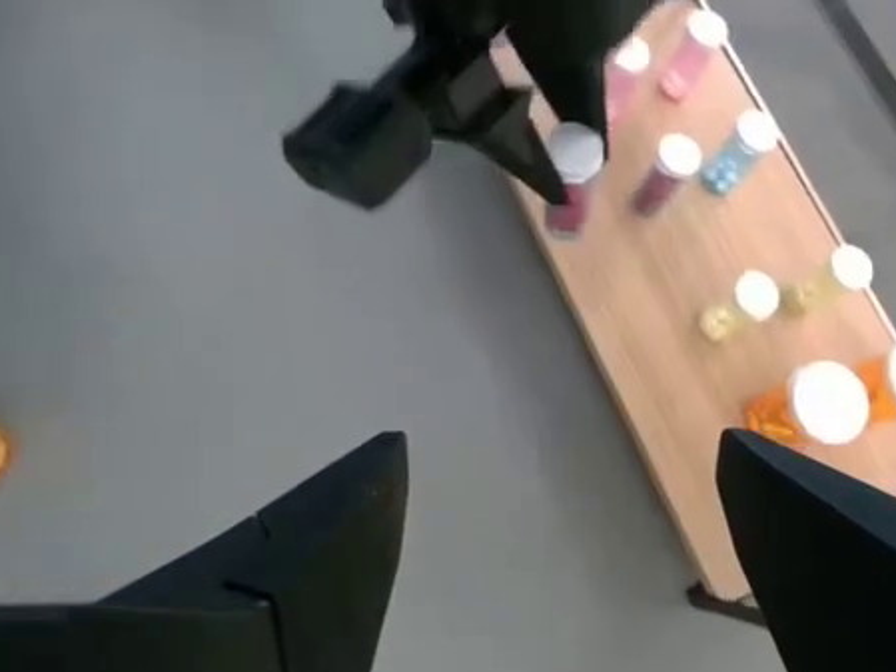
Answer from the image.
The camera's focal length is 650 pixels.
What distance is the small bottle at 757,136 from the robot's fingertips, in centimeters? No need to be exact. Just the number.
35
